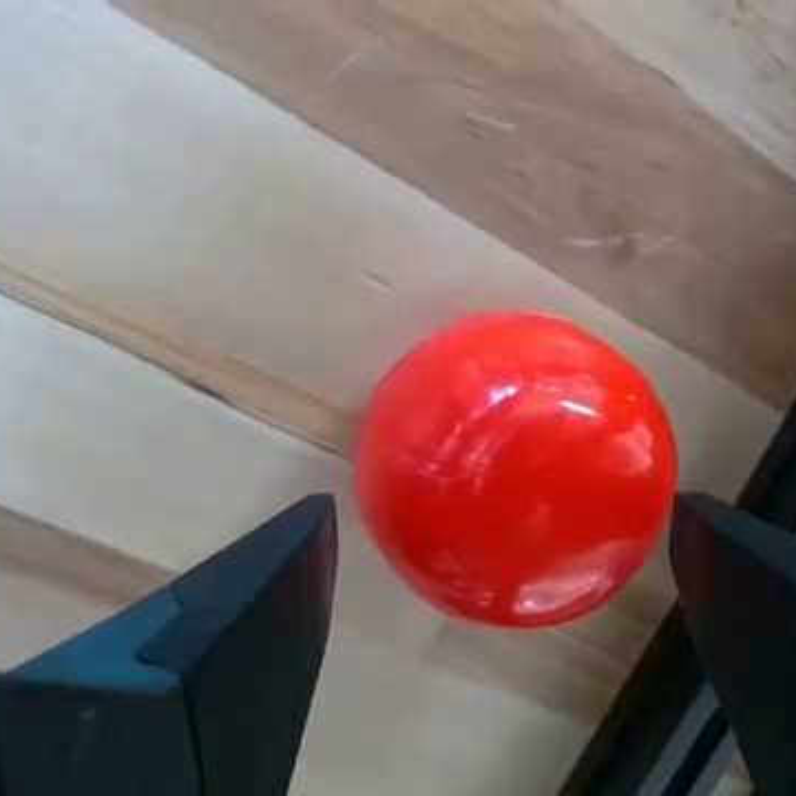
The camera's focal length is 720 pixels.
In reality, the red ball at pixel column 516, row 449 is 50 mm wide.
